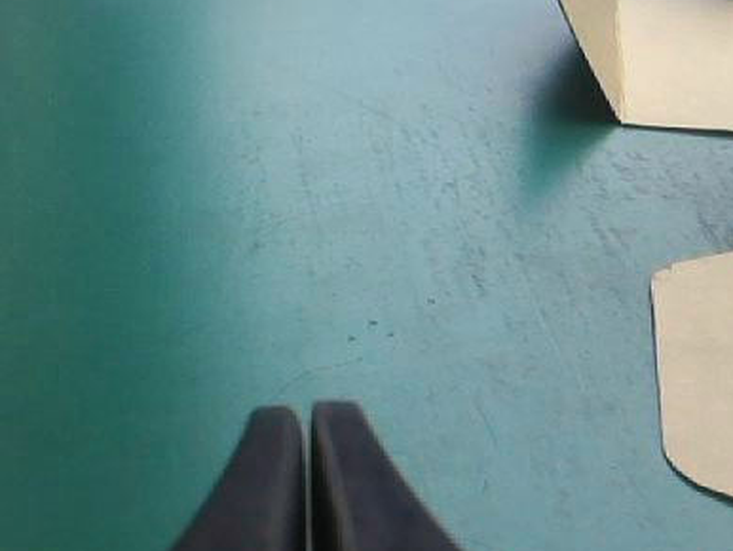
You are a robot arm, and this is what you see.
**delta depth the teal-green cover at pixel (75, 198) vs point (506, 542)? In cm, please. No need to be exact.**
16 cm

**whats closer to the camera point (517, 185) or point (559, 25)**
point (517, 185)

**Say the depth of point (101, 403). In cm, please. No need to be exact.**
38 cm

